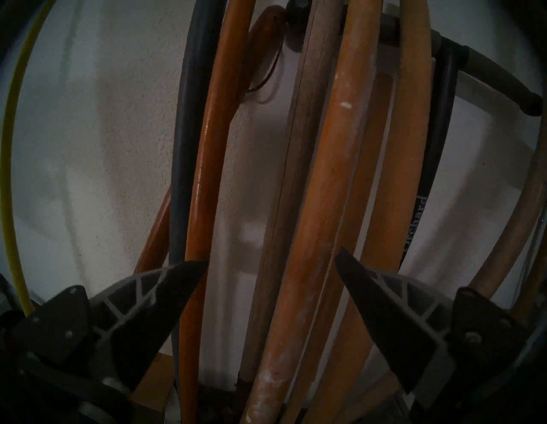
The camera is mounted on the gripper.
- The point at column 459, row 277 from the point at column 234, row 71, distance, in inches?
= 19.4
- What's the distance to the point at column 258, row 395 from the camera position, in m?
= 0.129
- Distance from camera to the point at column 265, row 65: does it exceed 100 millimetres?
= Yes
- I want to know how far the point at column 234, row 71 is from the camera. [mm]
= 159
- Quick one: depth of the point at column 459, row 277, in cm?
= 33.4
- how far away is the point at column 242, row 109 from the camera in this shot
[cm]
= 26.5
